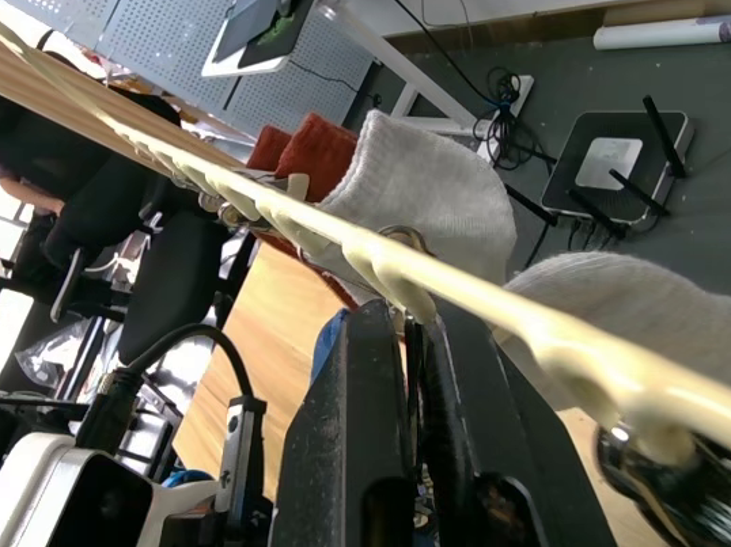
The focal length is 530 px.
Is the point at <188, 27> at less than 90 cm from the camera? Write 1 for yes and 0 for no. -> 0
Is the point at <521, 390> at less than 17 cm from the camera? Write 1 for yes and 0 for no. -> 1
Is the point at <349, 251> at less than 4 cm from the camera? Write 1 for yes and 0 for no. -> 0
